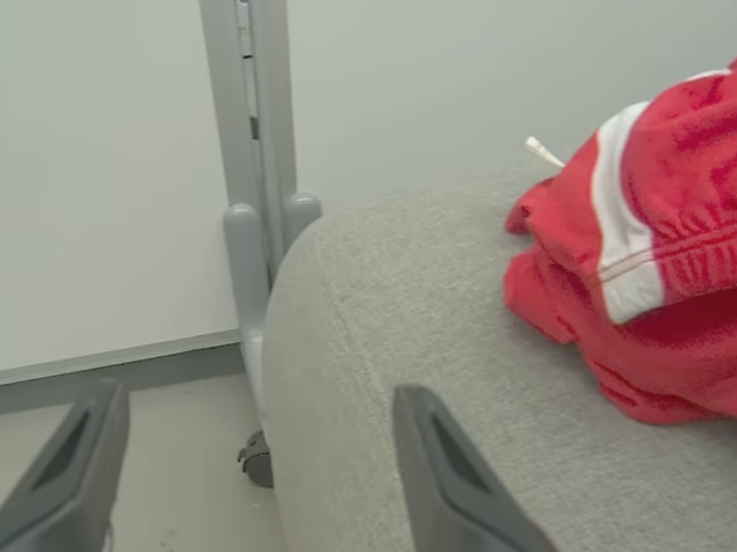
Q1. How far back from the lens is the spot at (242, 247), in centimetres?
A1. Depth: 73.0 cm.

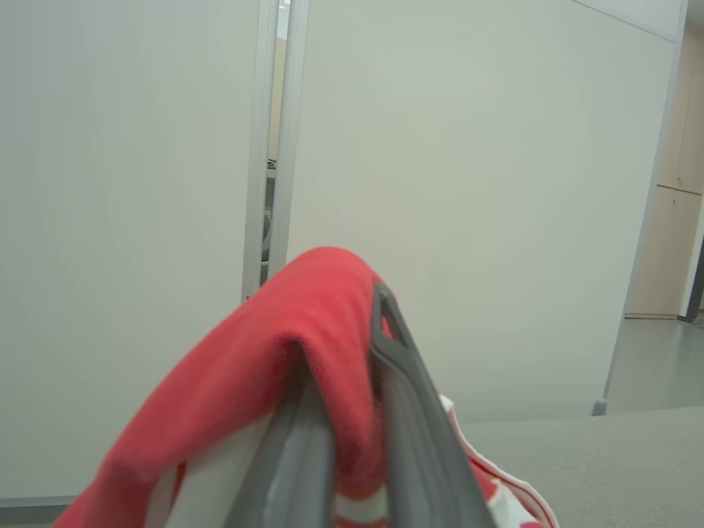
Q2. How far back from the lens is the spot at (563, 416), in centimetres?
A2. Depth: 101.8 cm.

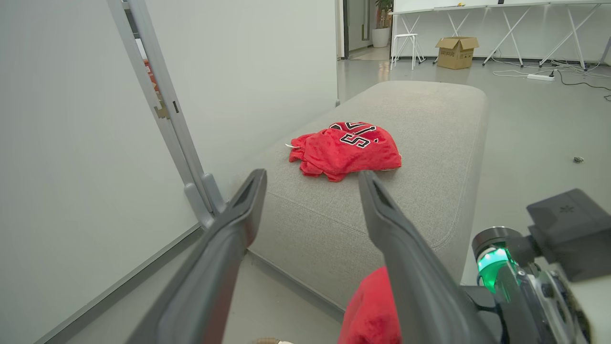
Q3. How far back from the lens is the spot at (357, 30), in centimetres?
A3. Depth: 403.1 cm.

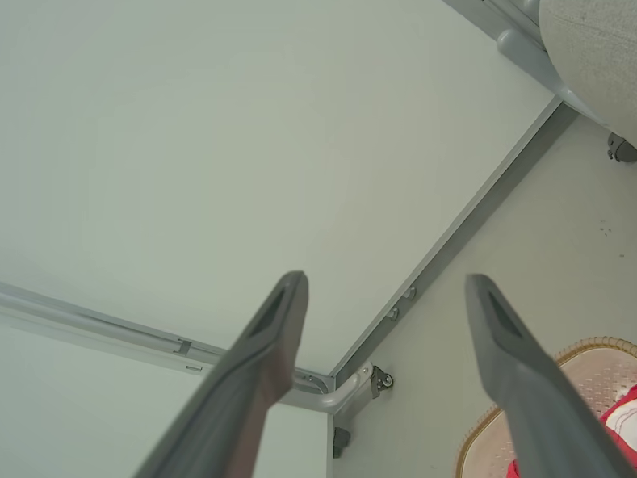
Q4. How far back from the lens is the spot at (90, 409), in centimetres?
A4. Depth: 83.2 cm.

